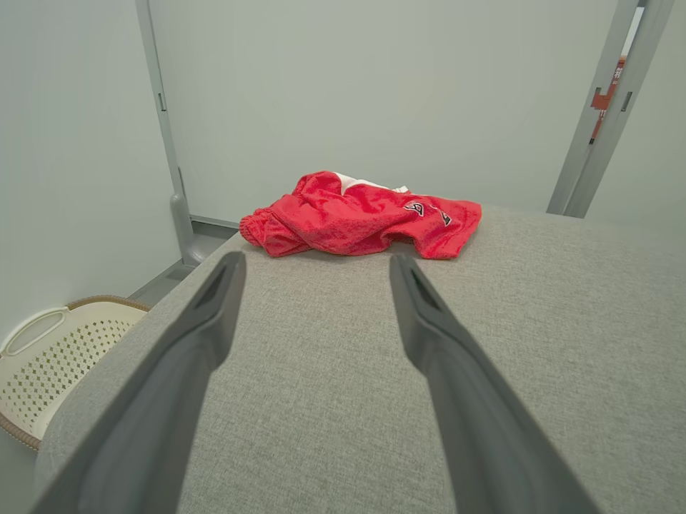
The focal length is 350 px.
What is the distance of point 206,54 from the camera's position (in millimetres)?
783

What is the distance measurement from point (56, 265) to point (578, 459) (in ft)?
2.283

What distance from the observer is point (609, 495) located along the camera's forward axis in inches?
7.86

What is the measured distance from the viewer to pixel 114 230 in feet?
2.036

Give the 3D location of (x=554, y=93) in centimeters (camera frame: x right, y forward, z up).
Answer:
(39.5, 67.8, 30.7)

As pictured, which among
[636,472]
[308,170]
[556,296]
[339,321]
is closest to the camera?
[636,472]

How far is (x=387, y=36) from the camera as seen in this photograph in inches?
27.19

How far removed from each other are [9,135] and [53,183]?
0.300 ft

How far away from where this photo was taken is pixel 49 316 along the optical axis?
20.95 inches

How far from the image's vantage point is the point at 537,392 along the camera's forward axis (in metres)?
0.246

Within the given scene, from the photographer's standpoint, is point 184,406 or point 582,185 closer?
point 184,406

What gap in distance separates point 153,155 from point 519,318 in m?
0.699

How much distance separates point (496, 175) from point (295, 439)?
2.379 ft

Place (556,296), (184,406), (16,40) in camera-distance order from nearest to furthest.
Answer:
(184,406) → (556,296) → (16,40)

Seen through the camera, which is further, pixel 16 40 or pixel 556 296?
pixel 16 40

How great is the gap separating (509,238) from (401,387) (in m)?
0.247

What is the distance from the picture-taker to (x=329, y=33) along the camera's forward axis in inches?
27.91

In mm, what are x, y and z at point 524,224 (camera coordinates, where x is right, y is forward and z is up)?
(218, 444, 40)

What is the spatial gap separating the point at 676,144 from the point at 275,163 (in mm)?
817

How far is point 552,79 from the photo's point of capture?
2.187 ft

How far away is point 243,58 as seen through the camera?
77.1 centimetres

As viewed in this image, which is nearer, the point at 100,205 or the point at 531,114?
the point at 100,205

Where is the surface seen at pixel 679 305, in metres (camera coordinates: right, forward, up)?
(0.291, 0.322, -0.042)
